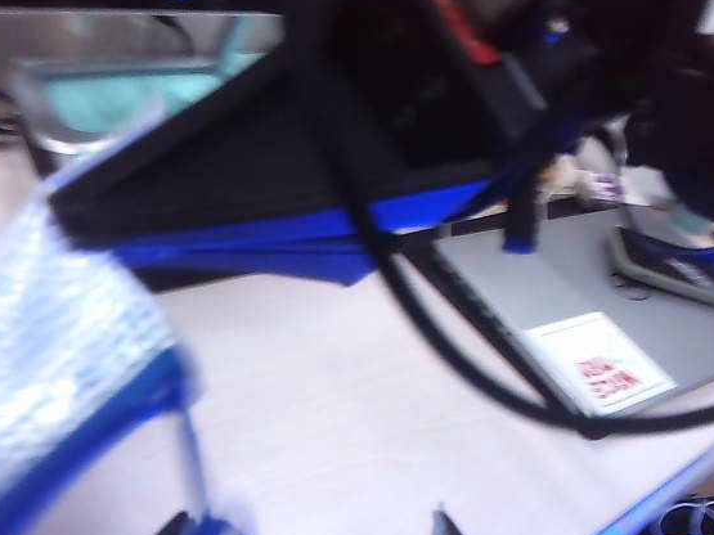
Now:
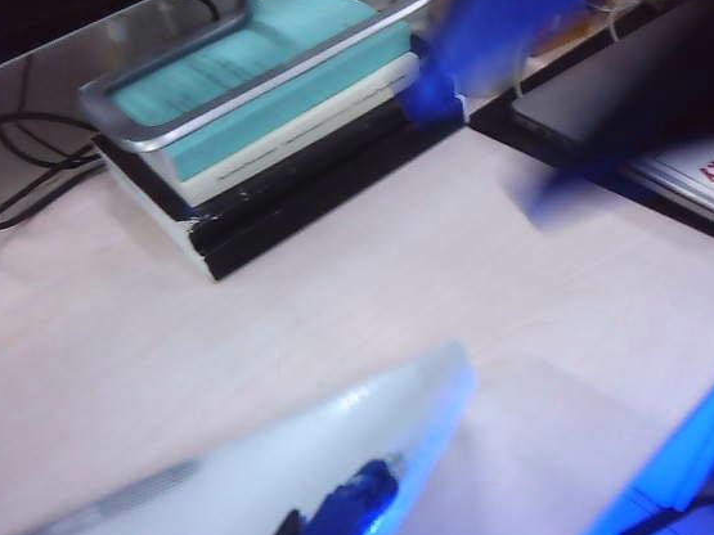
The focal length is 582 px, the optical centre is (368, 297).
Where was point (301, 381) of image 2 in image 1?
[125, 449]
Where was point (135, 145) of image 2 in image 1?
[48, 142]
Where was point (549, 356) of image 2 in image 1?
[389, 502]
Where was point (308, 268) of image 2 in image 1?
[184, 327]
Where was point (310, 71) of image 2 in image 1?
hidden
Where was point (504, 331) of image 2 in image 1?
[355, 460]
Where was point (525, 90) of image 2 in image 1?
[454, 233]
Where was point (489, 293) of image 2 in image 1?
[354, 416]
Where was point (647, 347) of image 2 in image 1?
[482, 522]
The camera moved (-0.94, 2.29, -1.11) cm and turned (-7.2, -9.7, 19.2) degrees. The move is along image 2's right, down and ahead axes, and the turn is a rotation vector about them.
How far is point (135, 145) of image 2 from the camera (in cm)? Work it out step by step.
Same point in image 1: (48, 142)
Lens distortion: small
Without the rotation = (48, 142) rotated by (7.2, 9.7, -19.2) degrees = (116, 172)
Parallax in y = 172 − 145 = 27 px
Pixels from centre = 172 − 297 = -125 px
Depth = (focal length × move down − pixels from centre × move ahead) / parallax = (582 × 2.29 − (-125) × (-1.11)) / 27 = (1332.78 − 138.75) / 27 = 1194.03 / 27 = 44.2 cm
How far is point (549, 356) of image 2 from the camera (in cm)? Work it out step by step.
Same point in image 1: (389, 502)
Lens distortion: small
Without the rotation = (389, 502) rotated by (7.2, 9.7, -19.2) degrees = (540, 394)
Parallax in y = 394 − 356 = 38 px
Pixels from centre = 394 − 297 = 97 px
Depth = (focal length × move down − pixels from centre × move ahead) / parallax = (582 × 2.29 − 97 × (-1.11)) / 38 = (1332.78 − (-107.67)) / 38 = 1440.45 / 38 = 37.9 cm
